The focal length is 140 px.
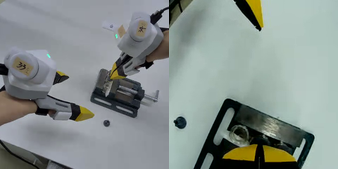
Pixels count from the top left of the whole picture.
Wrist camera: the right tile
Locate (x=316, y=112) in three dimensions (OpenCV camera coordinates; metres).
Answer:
(0.093, 0.043, 0.191)

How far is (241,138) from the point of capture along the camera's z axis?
0.138 meters

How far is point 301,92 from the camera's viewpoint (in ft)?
0.656

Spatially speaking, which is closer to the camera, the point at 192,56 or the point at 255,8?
the point at 255,8

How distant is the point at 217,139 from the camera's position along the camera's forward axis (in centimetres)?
18.3

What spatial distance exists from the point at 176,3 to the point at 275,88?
58.37 inches

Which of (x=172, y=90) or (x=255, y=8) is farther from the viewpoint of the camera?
(x=172, y=90)

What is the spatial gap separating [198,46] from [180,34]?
0.058 metres

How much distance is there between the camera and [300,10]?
24.3 cm

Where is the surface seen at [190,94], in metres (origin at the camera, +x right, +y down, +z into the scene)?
(-0.097, 0.016, 0.203)

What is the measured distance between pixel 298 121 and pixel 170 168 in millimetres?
219

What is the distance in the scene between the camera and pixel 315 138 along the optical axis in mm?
181

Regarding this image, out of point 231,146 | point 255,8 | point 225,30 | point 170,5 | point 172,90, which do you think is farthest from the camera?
point 170,5

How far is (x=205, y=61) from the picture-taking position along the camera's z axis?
0.710ft

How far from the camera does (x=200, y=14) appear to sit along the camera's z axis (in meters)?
0.245

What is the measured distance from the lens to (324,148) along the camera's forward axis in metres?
0.177

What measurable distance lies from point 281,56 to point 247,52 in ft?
0.174
